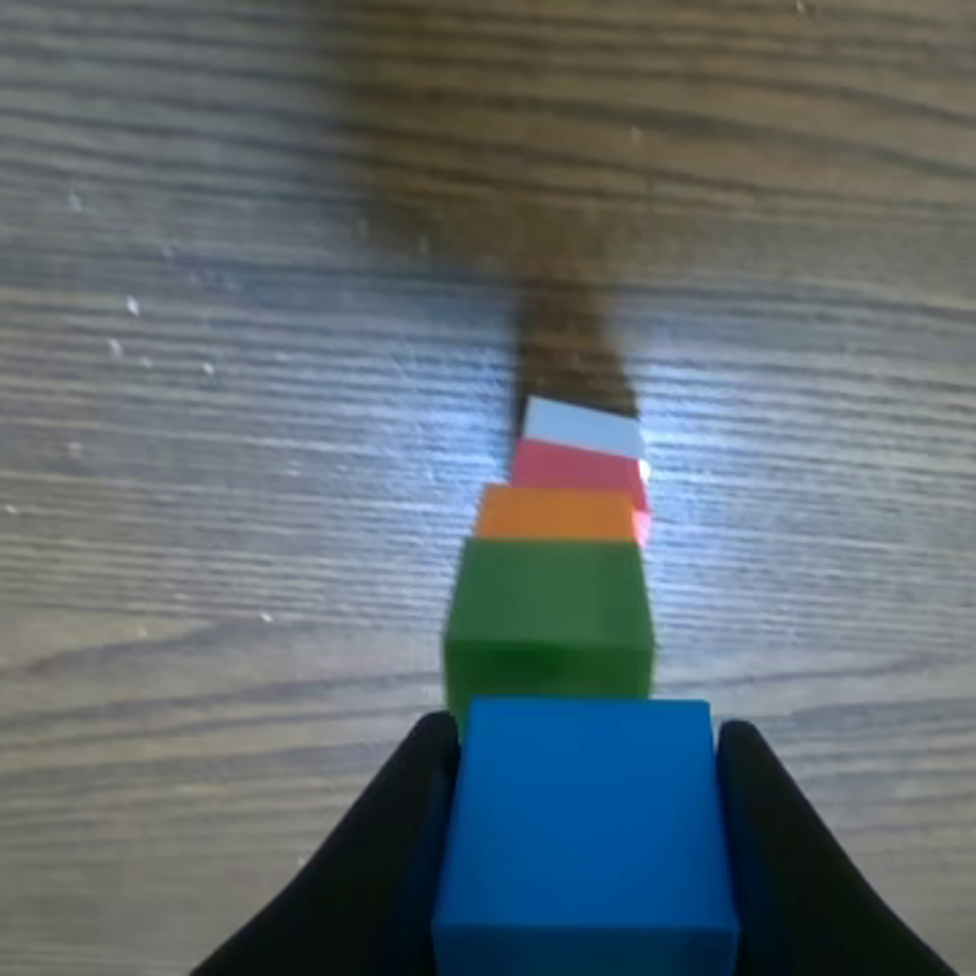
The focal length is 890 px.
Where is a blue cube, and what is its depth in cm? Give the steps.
Position in the image: (589, 866)
Edge pixels: (451, 836), (722, 836)
Apparent span = 722 − 451 = 271 px
Physical span ≈ 2.4 cm
Distance from the camera = focal length × physical span / apparent span = 890 × 2.4 / 271 = 7.9 cm
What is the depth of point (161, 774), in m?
0.244
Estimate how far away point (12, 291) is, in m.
0.191
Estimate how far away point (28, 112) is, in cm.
17.7
